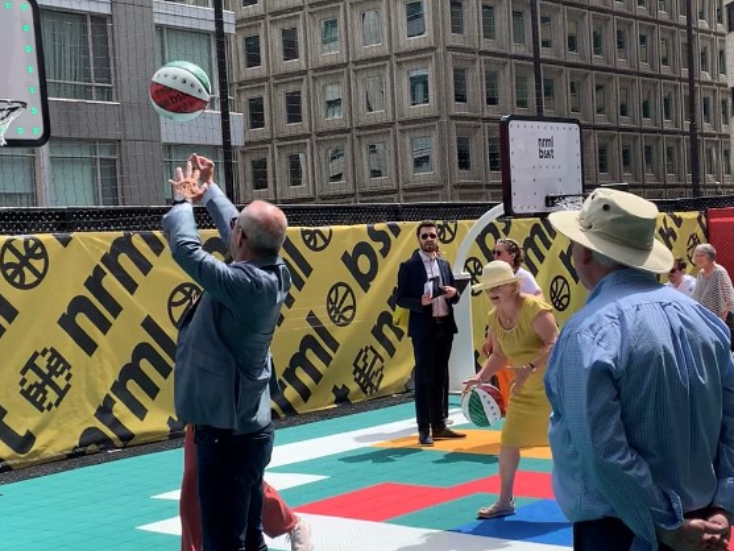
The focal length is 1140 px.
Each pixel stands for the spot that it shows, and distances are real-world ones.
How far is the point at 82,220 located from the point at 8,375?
82.7 inches

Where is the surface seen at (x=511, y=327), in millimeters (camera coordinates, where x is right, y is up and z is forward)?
(965, -346, 7595)

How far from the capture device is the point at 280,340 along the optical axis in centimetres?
1298

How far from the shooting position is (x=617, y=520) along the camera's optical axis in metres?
3.09

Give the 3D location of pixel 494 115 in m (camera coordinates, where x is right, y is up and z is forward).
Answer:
(6.07, 7.61, 54.07)

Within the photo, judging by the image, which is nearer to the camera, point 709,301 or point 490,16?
point 709,301

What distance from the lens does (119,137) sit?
29.1m

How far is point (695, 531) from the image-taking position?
303cm

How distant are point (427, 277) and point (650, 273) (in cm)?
779

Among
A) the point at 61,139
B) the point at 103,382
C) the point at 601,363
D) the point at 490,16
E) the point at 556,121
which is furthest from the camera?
the point at 490,16

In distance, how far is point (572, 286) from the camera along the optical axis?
1855 centimetres

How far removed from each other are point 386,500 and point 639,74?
57584 millimetres

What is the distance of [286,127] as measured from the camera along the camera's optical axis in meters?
57.6

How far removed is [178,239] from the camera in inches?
189

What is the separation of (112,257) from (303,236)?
105 inches

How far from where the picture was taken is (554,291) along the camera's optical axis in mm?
17989

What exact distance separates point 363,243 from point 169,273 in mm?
3123

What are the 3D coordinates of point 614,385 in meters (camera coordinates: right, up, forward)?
(0.67, -0.30, 3.10)

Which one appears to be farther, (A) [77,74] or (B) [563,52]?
(B) [563,52]

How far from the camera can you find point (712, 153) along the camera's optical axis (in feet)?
221

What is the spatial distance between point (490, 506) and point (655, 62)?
5981 centimetres

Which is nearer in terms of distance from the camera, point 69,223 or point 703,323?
point 703,323

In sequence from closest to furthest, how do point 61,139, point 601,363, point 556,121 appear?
point 601,363 → point 556,121 → point 61,139
